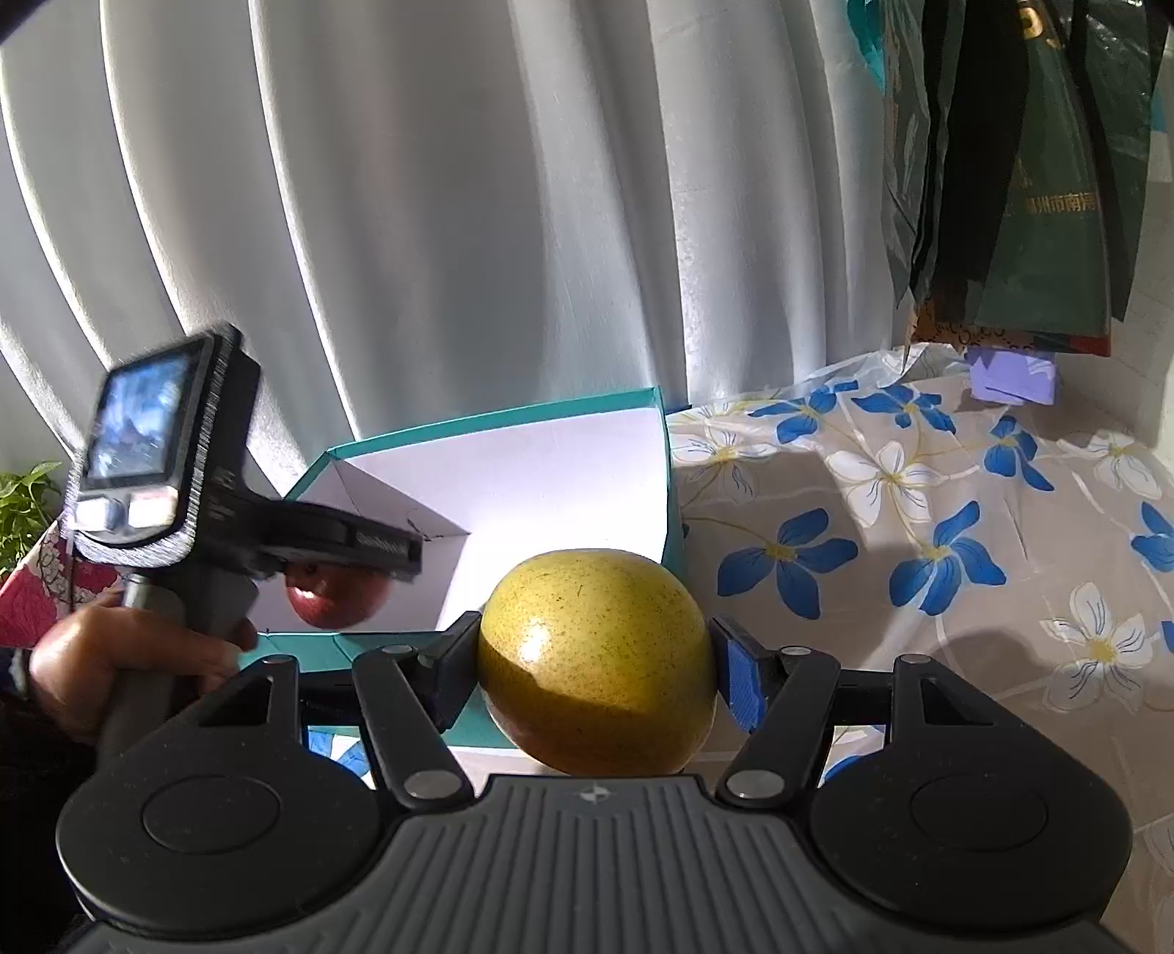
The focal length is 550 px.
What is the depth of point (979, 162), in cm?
22.7
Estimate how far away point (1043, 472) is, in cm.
35.0
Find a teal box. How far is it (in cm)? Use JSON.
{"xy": [499, 488], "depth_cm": 43.3}
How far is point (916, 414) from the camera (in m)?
0.46
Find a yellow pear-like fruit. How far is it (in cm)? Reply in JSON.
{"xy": [593, 654], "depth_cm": 10.4}
